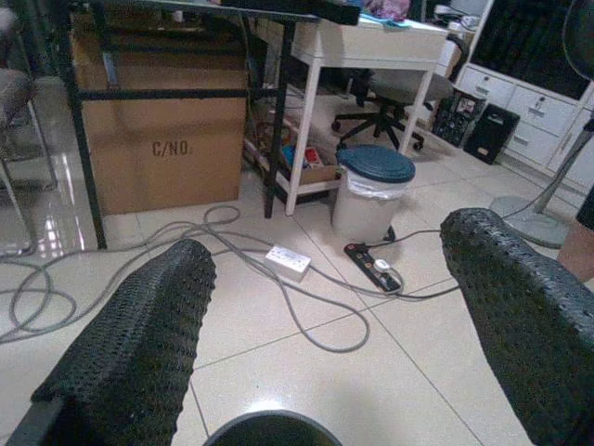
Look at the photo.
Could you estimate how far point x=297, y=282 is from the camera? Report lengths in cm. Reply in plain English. Close to 119.6 cm.
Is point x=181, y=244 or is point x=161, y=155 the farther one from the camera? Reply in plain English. Point x=161, y=155, I'd say.
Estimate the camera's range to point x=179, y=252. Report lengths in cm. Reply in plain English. It's about 8.6 cm away.
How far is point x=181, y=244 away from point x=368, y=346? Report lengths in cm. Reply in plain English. Somewhere around 104.4 cm.
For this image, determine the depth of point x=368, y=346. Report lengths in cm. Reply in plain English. Somewhere near 105.1 cm.
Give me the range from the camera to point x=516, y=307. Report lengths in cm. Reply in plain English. 6.8 cm, roughly.
